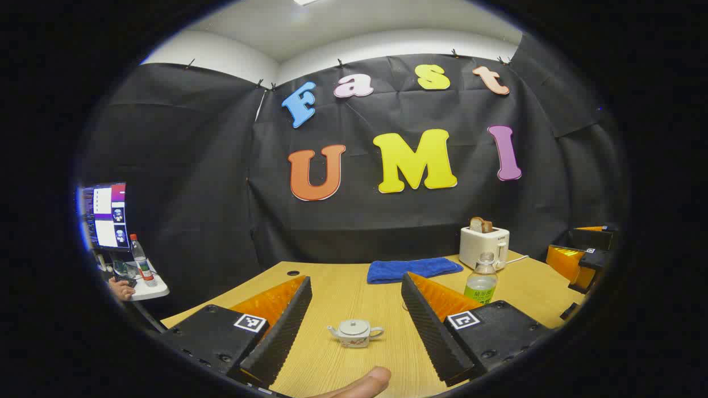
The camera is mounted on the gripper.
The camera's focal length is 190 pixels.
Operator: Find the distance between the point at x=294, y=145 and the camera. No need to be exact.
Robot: Looks like 90 centimeters.
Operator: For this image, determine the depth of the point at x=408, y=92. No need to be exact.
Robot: That's 74 centimeters.
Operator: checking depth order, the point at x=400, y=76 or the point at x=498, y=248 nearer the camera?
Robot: The point at x=498, y=248, it seems.
